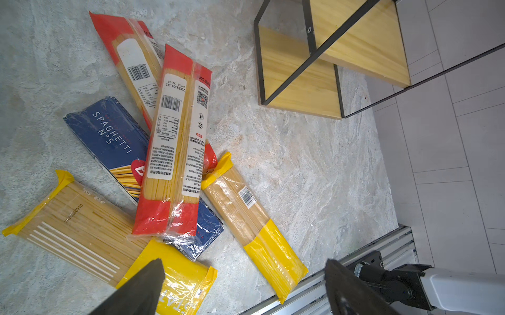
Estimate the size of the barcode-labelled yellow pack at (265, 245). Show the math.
Actual size ≈ 28.0 cm
Edge pixels: (214, 169), (294, 287)
Size in pixels = √((294 − 214)² + (287 − 169)²) = 143 px
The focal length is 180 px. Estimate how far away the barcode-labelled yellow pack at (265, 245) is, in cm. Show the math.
Distance = focal length × actual size ÷ size in pixels = 180 × 28.0 ÷ 143 = 35.2 cm
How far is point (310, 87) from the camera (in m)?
0.508
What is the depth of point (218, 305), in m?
0.317
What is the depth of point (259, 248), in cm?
34.1
